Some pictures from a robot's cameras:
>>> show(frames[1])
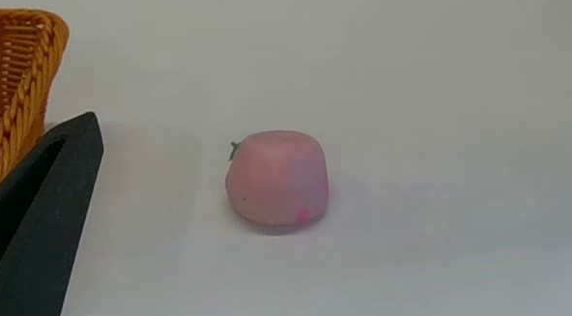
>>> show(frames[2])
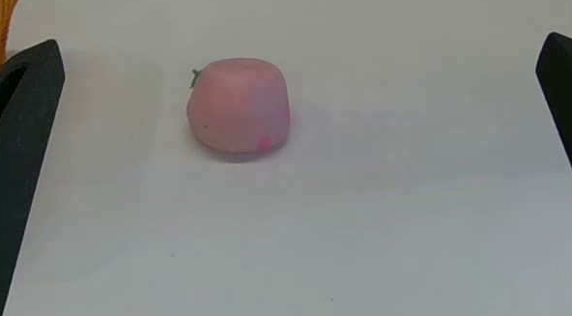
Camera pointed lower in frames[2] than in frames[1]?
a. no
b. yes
b
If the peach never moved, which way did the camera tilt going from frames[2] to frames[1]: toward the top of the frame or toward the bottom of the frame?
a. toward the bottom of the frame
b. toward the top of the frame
b
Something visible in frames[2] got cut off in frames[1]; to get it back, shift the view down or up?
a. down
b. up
a
